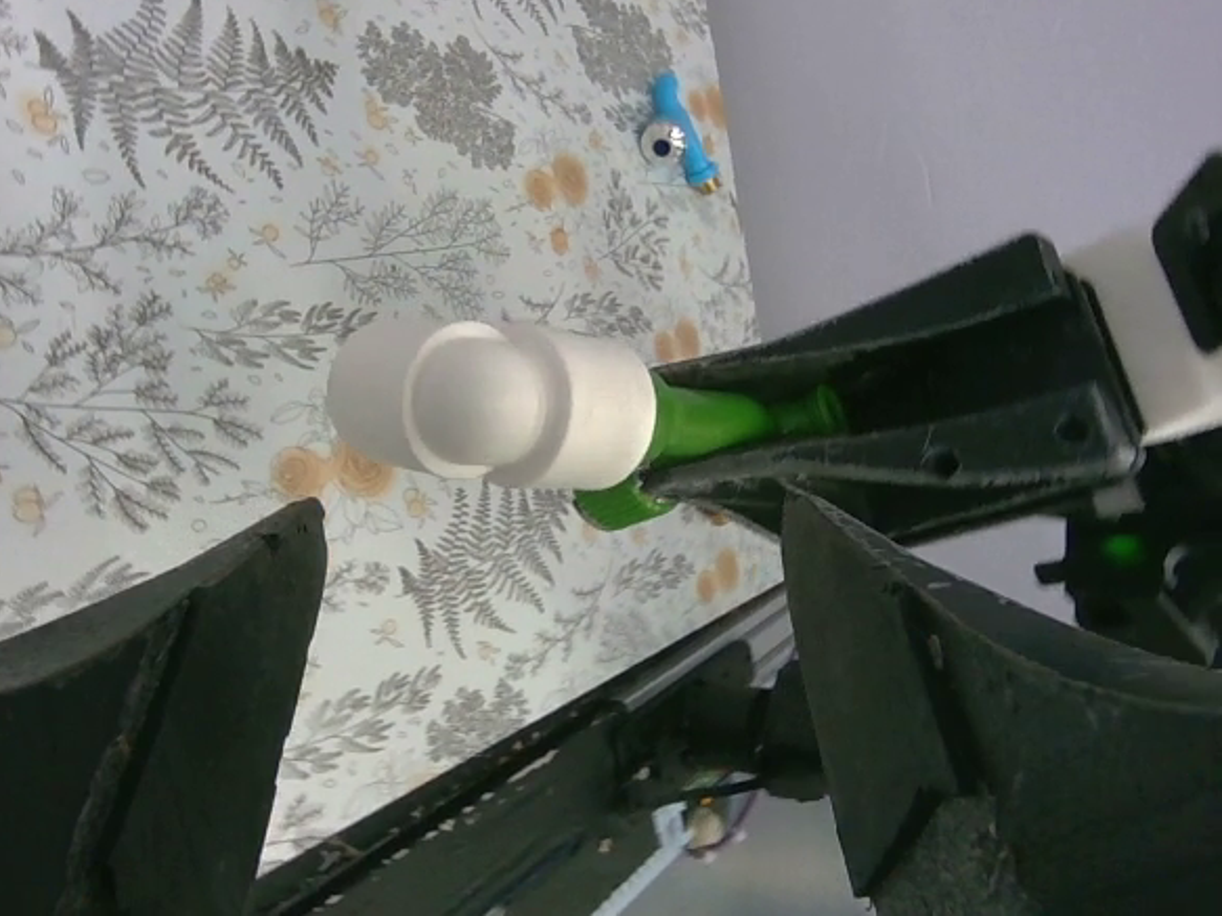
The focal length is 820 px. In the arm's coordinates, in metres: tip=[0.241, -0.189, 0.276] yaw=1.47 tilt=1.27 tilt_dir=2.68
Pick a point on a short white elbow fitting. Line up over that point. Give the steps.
Short white elbow fitting: pixel (516, 403)
Where the gripper would land: (45, 575)
Gap right in the image ≈ 0.001 m
Gap up in the image ≈ 0.024 m
Image right, in the arm's axes = (cos(yaw), sin(yaw)) = (cos(1.47), sin(1.47)) = (0.101, 0.995)
Image up, in the arm's axes = (-sin(yaw), cos(yaw)) = (-0.995, 0.101)
Move = gap right × image right + gap up × image up = 0.001 × (0.101, 0.995) + 0.024 × (-0.995, 0.101) = (-0.024, 0.003) m
Target = tip + move = (0.241, -0.189) + (-0.024, 0.003) = (0.217, -0.186) m
Length of the move = √((-0.024)² + 0.003²) = 0.024 m
Already lined up (within 0.02 m)? 0.024 ≥ 0.02, so no
